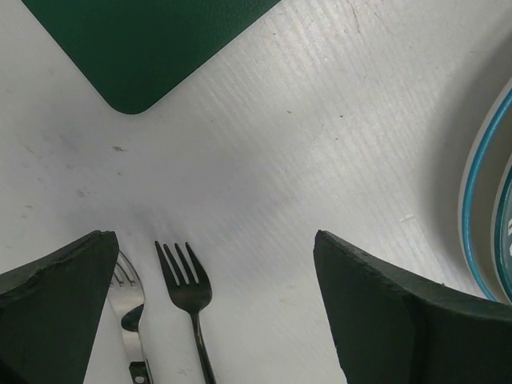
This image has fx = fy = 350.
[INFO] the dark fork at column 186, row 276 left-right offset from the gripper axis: Left: 17 millimeters.
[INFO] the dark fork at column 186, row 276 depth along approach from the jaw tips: 21 millimeters.
